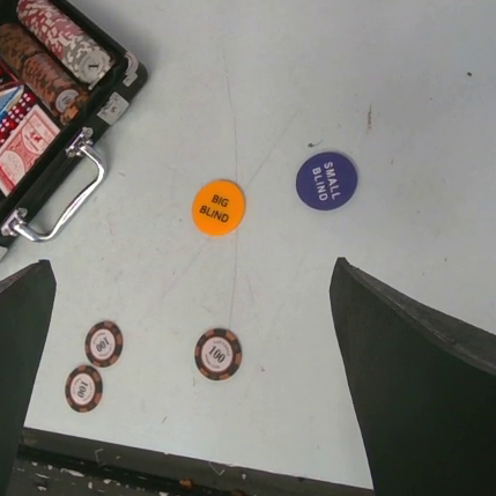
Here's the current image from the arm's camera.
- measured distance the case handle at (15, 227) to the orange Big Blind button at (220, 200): 21 cm.
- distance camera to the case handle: 49 cm.
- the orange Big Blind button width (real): 5 cm.
